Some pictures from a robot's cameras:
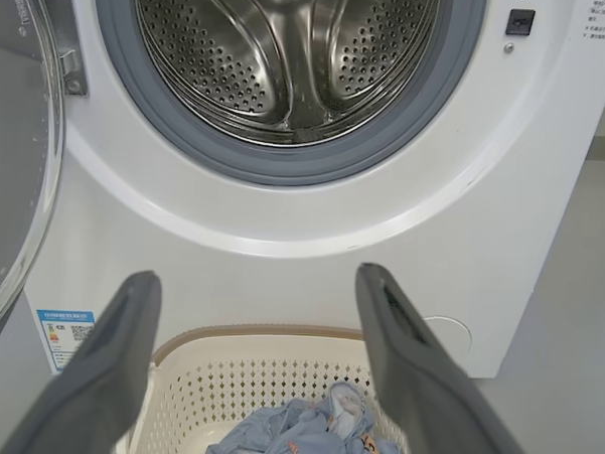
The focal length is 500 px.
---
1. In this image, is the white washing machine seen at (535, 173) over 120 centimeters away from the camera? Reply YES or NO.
NO.
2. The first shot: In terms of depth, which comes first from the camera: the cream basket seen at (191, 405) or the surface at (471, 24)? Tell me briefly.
Closer: the surface at (471, 24)
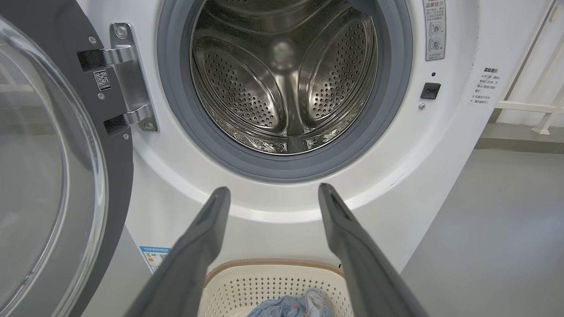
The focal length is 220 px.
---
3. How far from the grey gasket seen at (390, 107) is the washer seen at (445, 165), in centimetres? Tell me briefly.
Estimated: 13.4 centimeters.
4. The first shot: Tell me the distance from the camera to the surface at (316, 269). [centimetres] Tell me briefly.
53.7 centimeters or so.
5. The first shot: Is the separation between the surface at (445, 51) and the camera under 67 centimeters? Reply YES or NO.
YES.
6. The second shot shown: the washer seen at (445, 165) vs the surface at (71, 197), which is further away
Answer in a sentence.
The washer seen at (445, 165) is the farther one.
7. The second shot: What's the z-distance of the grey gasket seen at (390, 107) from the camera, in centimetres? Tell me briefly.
31.0 centimeters.
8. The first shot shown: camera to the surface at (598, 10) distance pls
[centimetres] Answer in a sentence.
The depth is 40.4 centimeters.
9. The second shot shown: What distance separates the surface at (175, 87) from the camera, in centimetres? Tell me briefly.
Depth: 28.5 centimeters.
